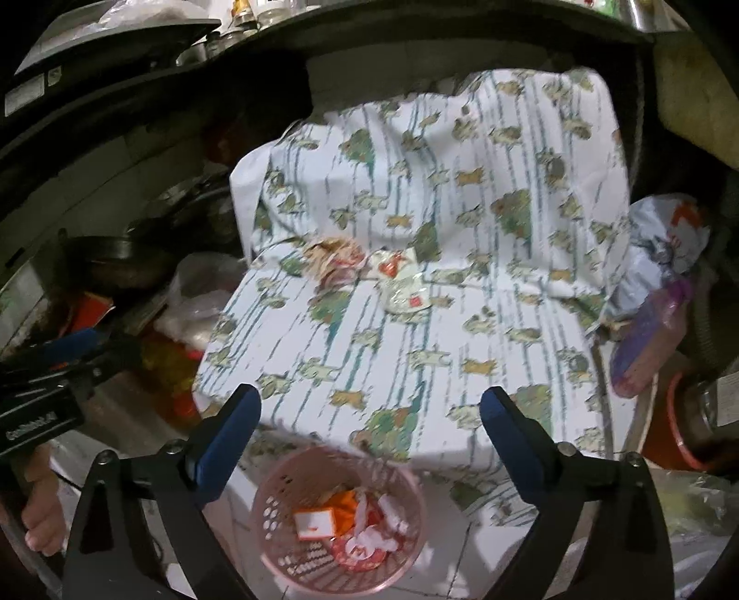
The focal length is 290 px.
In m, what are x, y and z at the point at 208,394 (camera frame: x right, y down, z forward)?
(-0.216, 0.118, 0.330)

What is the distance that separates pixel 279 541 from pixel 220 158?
95.6 centimetres

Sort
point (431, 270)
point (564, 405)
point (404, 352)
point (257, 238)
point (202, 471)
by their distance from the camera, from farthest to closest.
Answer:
point (257, 238), point (431, 270), point (404, 352), point (564, 405), point (202, 471)

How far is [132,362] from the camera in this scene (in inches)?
17.65

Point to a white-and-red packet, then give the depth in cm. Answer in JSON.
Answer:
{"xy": [399, 284], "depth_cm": 42.7}

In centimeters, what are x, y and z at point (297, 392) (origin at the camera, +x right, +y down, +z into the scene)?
(-8.4, 10.1, 32.3)

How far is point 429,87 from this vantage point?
44.7cm

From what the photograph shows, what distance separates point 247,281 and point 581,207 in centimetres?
55.7

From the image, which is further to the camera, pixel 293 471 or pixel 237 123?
pixel 237 123

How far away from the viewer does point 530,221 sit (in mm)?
347

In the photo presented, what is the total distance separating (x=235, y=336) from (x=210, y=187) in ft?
1.015

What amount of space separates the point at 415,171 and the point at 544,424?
40.9 cm

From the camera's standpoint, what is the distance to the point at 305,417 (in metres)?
0.296

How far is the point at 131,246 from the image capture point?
0.536 meters

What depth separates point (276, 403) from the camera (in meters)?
0.313

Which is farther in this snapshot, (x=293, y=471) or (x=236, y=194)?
(x=236, y=194)

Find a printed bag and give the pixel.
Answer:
(665,240)

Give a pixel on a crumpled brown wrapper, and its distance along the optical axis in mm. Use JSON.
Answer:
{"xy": [334, 263], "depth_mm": 426}

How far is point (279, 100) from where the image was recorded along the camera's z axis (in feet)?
1.760

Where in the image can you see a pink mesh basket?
(276, 489)

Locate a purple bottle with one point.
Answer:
(647, 341)

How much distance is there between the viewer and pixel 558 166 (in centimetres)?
27.8

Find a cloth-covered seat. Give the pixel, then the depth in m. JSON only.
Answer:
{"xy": [407, 350], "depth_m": 0.351}
